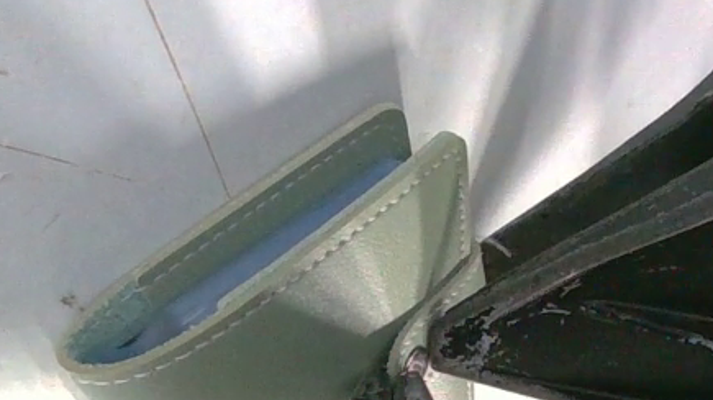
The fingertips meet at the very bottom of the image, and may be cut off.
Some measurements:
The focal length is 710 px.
whats the distance to the card holder at pixel [220, 353] from the gripper fingers
Answer in cm. Number only. 4.7
